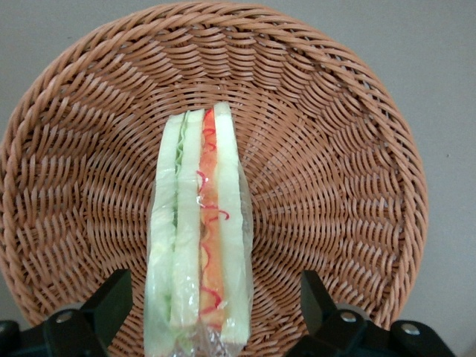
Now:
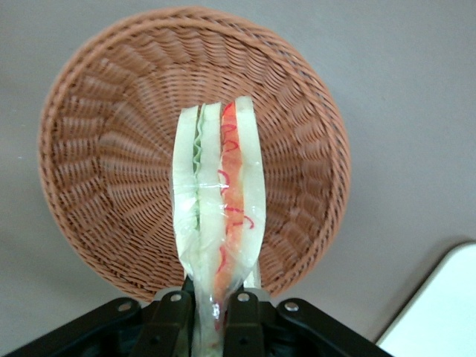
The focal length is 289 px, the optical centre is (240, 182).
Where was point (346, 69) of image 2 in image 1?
[412, 116]
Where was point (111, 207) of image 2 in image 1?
[87, 252]
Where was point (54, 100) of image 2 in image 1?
[36, 99]
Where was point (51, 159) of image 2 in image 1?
[14, 180]
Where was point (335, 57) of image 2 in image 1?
[401, 101]
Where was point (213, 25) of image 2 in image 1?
[281, 34]
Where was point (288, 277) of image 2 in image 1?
out of view
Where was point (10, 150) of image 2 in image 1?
out of view
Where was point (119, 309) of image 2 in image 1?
on the gripper
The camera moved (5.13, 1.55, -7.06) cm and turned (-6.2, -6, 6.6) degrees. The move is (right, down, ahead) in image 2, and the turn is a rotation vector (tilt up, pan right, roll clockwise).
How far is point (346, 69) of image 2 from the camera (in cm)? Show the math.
Match in image 1: (412, 116)
Lens distortion: small
With the camera's turn undone = (412, 116) rotated by (6.2, 6, -6.6) degrees = (451, 52)
Disparity in x = 451 − 346 = 105 px
Pixels from centre = 451 − 240 = 211 px
Depth = (focal length × move right − pixels from centre × move ahead) / disparity = (289 × 5.13 − 211 × (-7.06)) / 105 = (1482.57 − (-1489.66)) / 105 = 2972.23 / 105 = 28.3 cm
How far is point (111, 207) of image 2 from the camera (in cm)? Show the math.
Match in image 1: (87, 252)
Lens distortion: small
With the camera's turn undone = (87, 252) rotated by (6.2, 6, -6.6) degrees = (133, 231)
Disparity in y = 231 − 207 = 24 px
Pixels from centre = 231 − 182 = 49 px
Depth = (focal length × move down − pixels from centre × move ahead) / disparity = (289 × 1.55 − 49 × (-7.06)) / 24 = (447.95 − (-345.94)) / 24 = 793.89 / 24 = 33.1 cm
